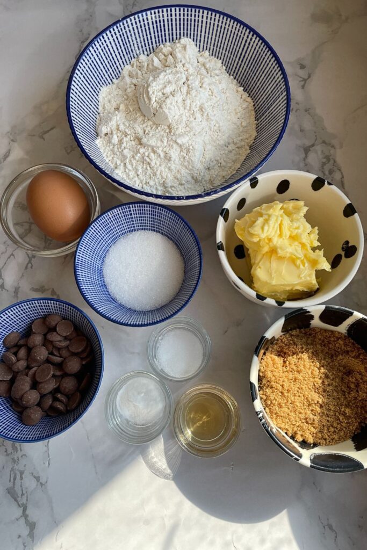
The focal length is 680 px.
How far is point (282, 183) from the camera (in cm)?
48.2
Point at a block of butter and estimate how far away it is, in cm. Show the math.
Pixel: (281, 250)
Edge pixels: (266, 204), (298, 297)
Size in pixels = √((298 − 266)² + (297 − 204)²) = 98 px
Real size ≈ 6.6 cm
Depth = focal length × real size ÷ size in pixels = 680 × 6.6 ÷ 98 = 45.8 cm
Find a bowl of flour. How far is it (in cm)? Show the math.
Pixel: (177, 103)
Edge pixels: (66, 107), (289, 100)
Size in pixels = √((289 − 66)² + (107 − 100)²) = 223 px
Real size ≈ 15.8 cm
Depth = focal length × real size ÷ size in pixels = 680 × 15.8 ÷ 223 = 48.2 cm
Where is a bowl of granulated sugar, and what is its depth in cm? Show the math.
Pixel: (138, 264)
Edge pixels: (77, 286), (199, 243)
Size in pixels = √((199 − 77)² + (286 − 243)²) = 129 px
Real size ≈ 9.2 cm
Depth = focal length × real size ÷ size in pixels = 680 × 9.2 ÷ 129 = 48.5 cm
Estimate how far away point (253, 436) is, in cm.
49.3
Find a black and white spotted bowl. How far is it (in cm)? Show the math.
Pixel: (318, 215)
Edge pixels: (218, 219), (362, 241)
Size in pixels = √((362 − 218)² + (241 − 219)²) = 146 px
Real size ≈ 10.2 cm
Depth = focal length × real size ÷ size in pixels = 680 × 10.2 ÷ 146 = 47.5 cm
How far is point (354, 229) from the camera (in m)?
0.466
